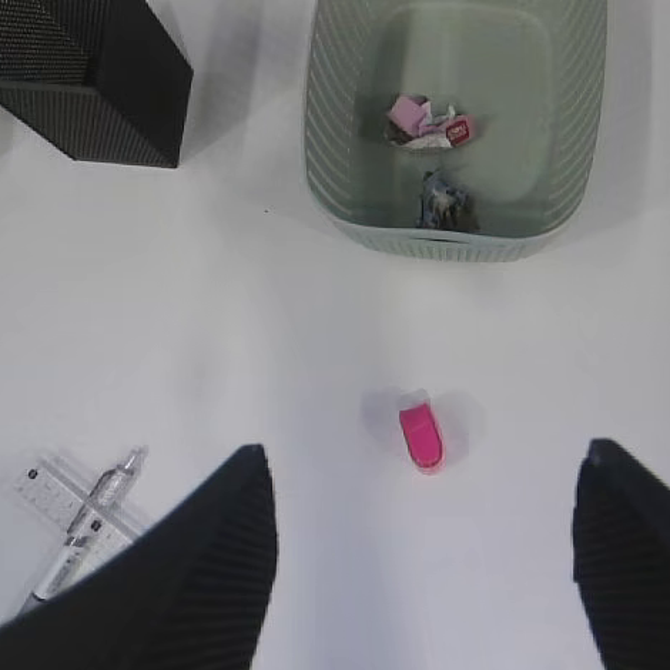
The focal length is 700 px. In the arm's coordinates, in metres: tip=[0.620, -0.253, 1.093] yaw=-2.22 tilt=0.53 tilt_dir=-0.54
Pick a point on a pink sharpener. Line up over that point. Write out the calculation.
Pink sharpener: at (418, 421)
Where the gripper would land: (442, 405)
Error right in the image ~ -0.013 m
Error up in the image ~ -0.008 m
Image right, in the arm's axes = (cos(yaw), sin(yaw)) = (cos(-2.22), sin(-2.22)) = (-0.605, -0.797)
Image up, in the arm's axes = (-sin(yaw), cos(yaw)) = (0.797, -0.605)
Move = error right * image right + error up * image up = -0.013 * (-0.605, -0.797) + (-0.008) * (0.797, -0.605) = (0.001, 0.015) m
New position = tip + move = (0.620, -0.253) + (0.001, 0.015) = (0.621, -0.238) m
Distance to move = sqrt(0.001**2 + 0.015**2) = 0.015 m
Lined up already (within 0.02 m)? 0.015 < 0.02, so yes
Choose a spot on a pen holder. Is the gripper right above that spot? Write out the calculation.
Pen holder: at (124, 67)
Where the gripper would land: (442, 405)
Error right in the image ~ -0.170 m
Error up in the image ~ 0.186 m
Image right, in the arm's axes = (cos(yaw), sin(yaw)) = (cos(-2.22), sin(-2.22)) = (-0.605, -0.797)
Image up, in the arm's axes = (-sin(yaw), cos(yaw)) = (0.797, -0.605)
Move = error right * image right + error up * image up = -0.170 * (-0.605, -0.797) + 0.186 * (0.797, -0.605) = (0.251, 0.023) m
New position = tip + move = (0.620, -0.253) + (0.251, 0.023) = (0.871, -0.230) m
Distance to move = sqrt(0.251**2 + 0.023**2) = 0.252 m
Lined up (within 0.02 m)? 0.252 >= 0.02, so no
